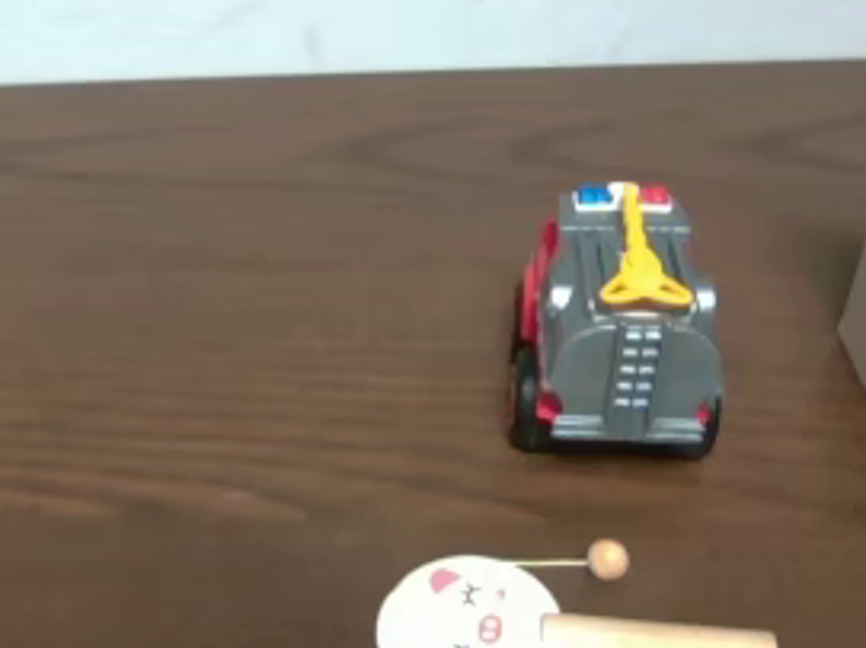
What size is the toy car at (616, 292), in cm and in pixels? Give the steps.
Physical span ≈ 8.6 cm
Edge pixels: (616, 180), (616, 445)
Span in the image = 445 - 180 = 265 px
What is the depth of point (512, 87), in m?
0.58
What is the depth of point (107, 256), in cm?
46.6
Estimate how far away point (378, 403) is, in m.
0.37
